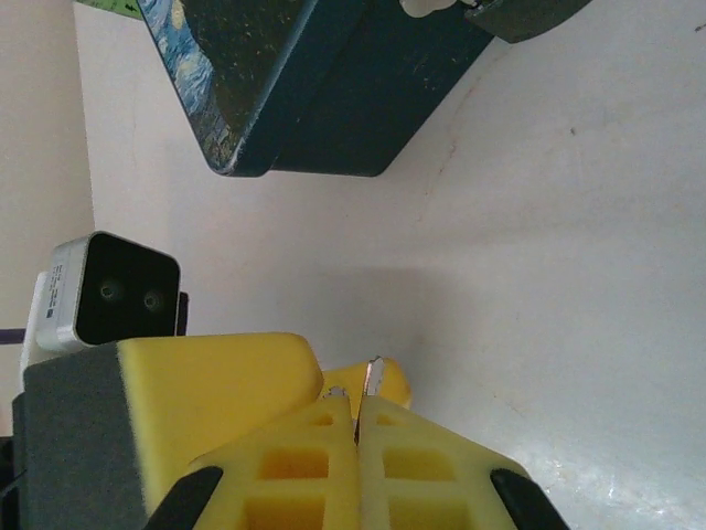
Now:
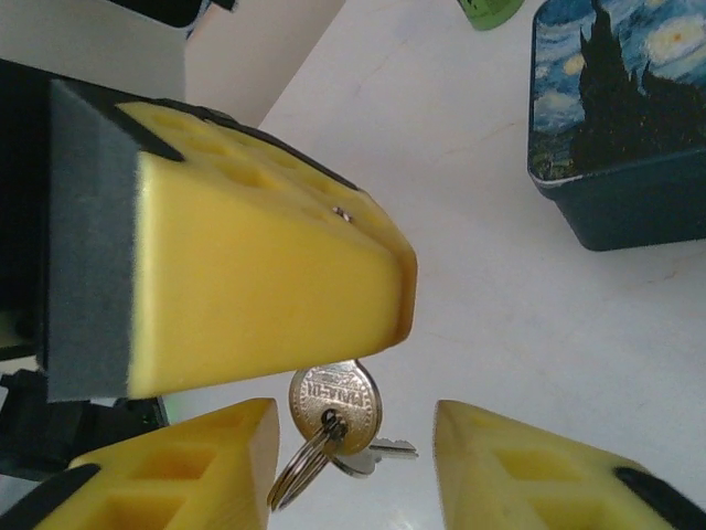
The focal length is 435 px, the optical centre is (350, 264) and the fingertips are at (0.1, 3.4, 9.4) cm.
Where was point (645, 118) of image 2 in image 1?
[247, 24]
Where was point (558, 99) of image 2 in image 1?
[187, 65]
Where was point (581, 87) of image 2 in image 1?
[194, 34]
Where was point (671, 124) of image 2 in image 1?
[267, 12]
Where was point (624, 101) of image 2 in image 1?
[226, 18]
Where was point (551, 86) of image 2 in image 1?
[176, 55]
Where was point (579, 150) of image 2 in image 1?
[227, 109]
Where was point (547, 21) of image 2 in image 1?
out of view
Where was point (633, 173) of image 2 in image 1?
[283, 94]
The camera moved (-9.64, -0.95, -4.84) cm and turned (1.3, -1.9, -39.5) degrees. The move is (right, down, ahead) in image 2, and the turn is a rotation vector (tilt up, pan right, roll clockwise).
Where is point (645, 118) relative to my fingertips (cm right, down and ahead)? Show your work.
Match in image 1: (247, 24)
Lens distortion: small
Without the rotation = (247, 24) rotated by (-1.3, 1.9, 39.5) degrees = (432, 30)
Shift in x = 432 - 645 = -213 px
Pixels from centre = 432 - 350 = 82 px
Depth = (focal length · move right - pixels from centre · move ahead) / shift = (435 · (-9.64) - 82 · (-4.84)) / (-213) = (-4193.4 - (-396.88)) / (-213) = -3796.52 / (-213) = 17.8 cm
Right of the camera ≈ 12.2 cm
Down from the camera ≈ -6.1 cm
Offset = (right, down, depth) - fingertips = (12.2, -6.1, 17.8) - (0.1, 3.4, 9.4) = (12.1, -9.5, 8.4) cm
Would the fingertips close on that exact spot? no
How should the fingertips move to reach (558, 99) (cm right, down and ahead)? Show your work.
Match in image 1: (187, 65)
Lens distortion: small
Without the rotation = (187, 65) rotated by (-1.3, 1.9, 39.5) degrees = (361, 25)
Shift in x = 361 - 558 = -197 px
Pixels from centre = 361 - 350 = 11 px
Depth = (focal length · move right - pixels from centre · move ahead) / shift = (435 · (-9.64) - 11 · (-4.84)) / (-197) = (-4193.4 - (-53.24)) / (-197) = -4140.16 / (-197) = 21.0 cm
Right of the camera ≈ 10.2 cm
Down from the camera ≈ -8.1 cm
Offset = (right, down, depth) - fingertips = (10.2, -8.1, 21.0) - (0.1, 3.4, 9.4) = (10.1, -11.5, 11.6) cm
Would the fingertips close on that exact spot? no
